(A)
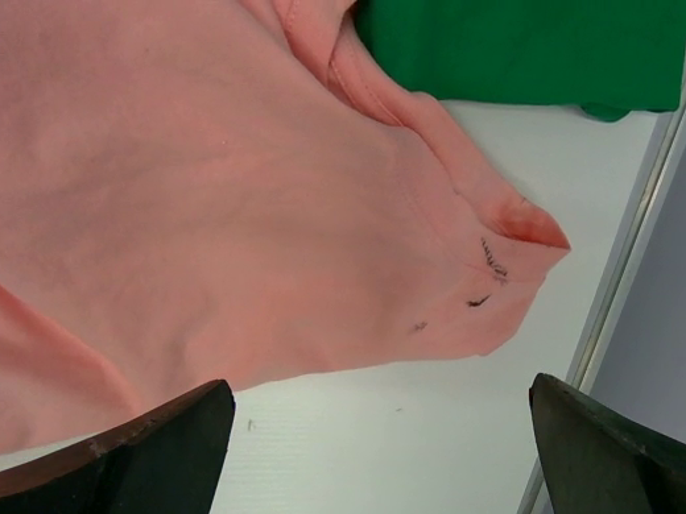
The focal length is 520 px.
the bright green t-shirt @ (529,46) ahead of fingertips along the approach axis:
158 mm
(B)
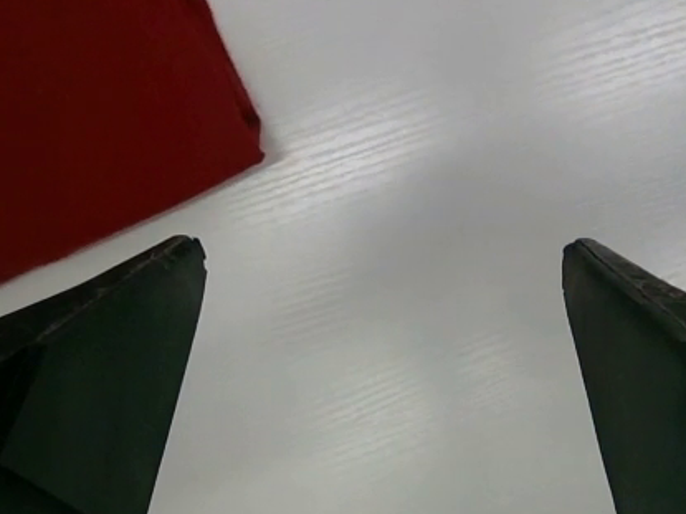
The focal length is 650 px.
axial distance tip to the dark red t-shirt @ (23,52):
160 mm
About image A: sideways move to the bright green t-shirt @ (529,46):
right by 63 mm
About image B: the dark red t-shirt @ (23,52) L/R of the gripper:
left
